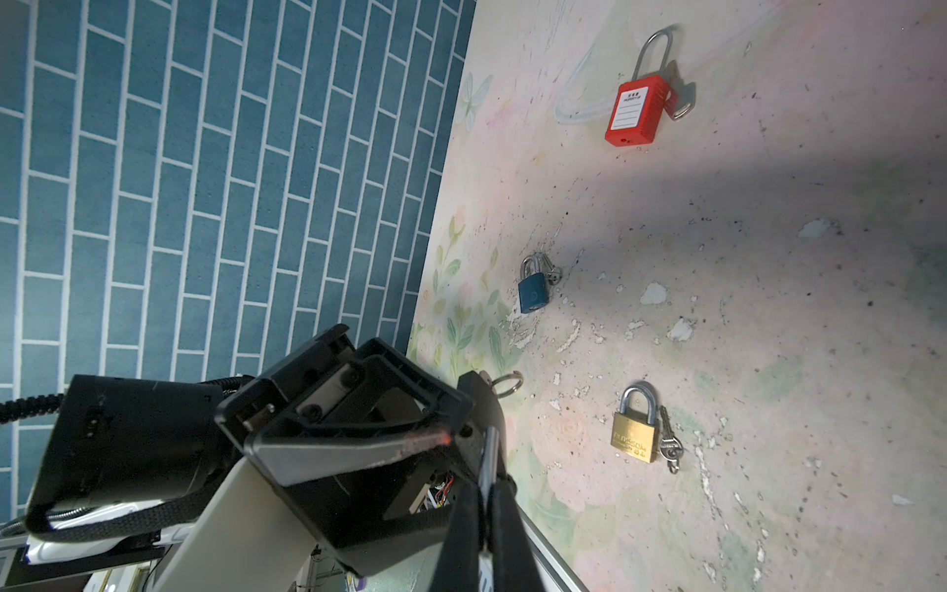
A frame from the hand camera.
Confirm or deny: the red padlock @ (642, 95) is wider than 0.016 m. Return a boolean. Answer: True
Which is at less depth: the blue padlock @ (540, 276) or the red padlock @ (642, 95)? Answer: The red padlock
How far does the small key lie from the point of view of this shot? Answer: About 0.249 m
